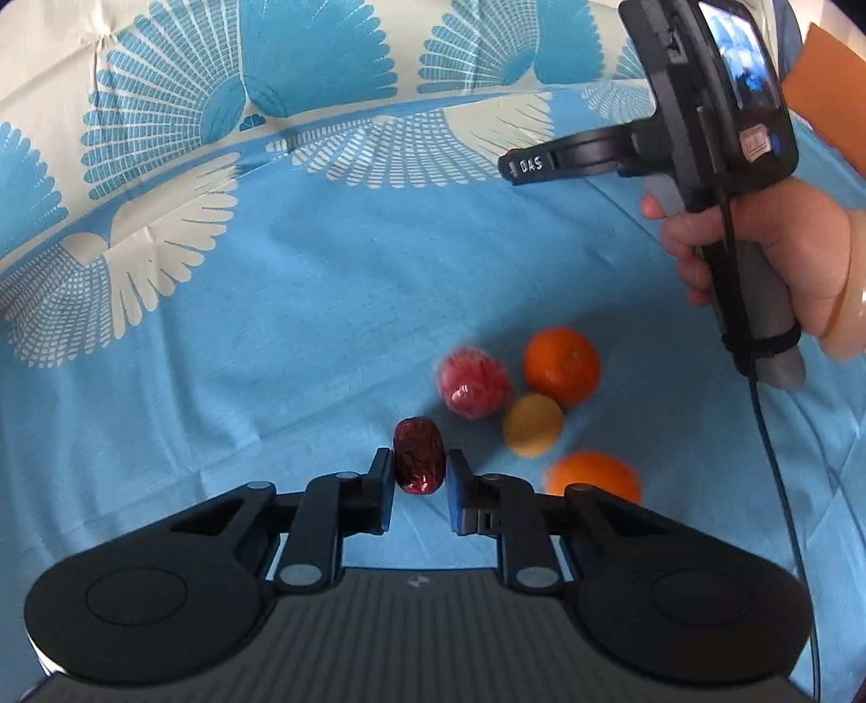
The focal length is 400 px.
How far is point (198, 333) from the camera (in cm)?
20.6
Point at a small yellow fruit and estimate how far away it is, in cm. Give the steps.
Pixel: (532, 425)
Edge pixels: (510, 448), (555, 402)
Span in pixels = √((555 - 510)² + (448 - 402)²) = 64 px
Physical span ≈ 2.8 cm
Distance = focal length × physical span / span in pixels = 400 × 2.8 / 64 = 17.5 cm
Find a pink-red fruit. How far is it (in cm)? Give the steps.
Pixel: (473, 383)
Edge pixels: (458, 348), (487, 416)
Span in pixels = √((487 - 458)² + (416 - 348)²) = 74 px
Physical span ≈ 3.2 cm
Distance = focal length × physical span / span in pixels = 400 × 3.2 / 74 = 17.3 cm
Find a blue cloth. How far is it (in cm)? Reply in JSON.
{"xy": [270, 324], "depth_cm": 20.8}
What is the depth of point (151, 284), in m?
0.227
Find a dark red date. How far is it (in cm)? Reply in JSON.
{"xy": [418, 456], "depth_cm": 13.9}
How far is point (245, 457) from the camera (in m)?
0.172
